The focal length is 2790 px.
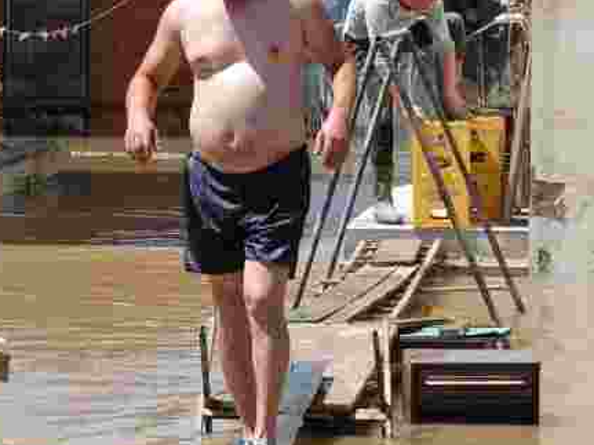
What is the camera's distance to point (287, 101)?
9.72 m

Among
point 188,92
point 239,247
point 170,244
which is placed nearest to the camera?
point 239,247

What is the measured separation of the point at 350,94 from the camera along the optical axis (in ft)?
32.6

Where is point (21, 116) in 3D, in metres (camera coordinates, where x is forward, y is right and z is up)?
(36.32, -3.60, 1.39)

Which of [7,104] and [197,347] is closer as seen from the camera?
[197,347]

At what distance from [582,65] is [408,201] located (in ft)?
12.4

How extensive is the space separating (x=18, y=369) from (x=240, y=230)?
11.5 feet

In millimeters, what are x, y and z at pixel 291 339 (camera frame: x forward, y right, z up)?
(12244, -24, -513)

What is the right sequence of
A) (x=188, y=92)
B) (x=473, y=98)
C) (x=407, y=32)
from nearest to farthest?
(x=407, y=32)
(x=473, y=98)
(x=188, y=92)

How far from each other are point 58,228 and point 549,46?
5627mm

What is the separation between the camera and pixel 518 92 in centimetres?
1977

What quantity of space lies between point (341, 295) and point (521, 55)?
252 inches

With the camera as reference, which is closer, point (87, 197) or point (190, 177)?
point (190, 177)

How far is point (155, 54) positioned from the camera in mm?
9878

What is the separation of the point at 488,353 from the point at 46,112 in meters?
25.4

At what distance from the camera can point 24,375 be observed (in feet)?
42.0

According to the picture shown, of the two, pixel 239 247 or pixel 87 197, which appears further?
pixel 87 197

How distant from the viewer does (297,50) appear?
974cm

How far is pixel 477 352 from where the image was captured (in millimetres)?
11636

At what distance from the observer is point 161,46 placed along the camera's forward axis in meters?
9.87

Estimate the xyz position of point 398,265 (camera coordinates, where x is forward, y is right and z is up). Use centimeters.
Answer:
(1597, 58, -24)

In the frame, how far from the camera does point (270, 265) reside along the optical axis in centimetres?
958

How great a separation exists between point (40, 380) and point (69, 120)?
934 inches
